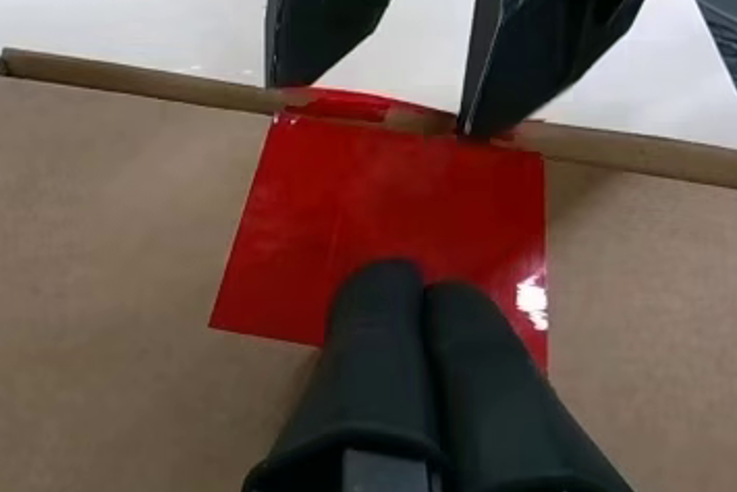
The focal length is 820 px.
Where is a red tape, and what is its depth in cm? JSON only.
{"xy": [345, 196], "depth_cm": 12.7}
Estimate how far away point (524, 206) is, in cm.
12.7
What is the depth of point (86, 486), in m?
0.09
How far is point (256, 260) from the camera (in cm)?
11.8
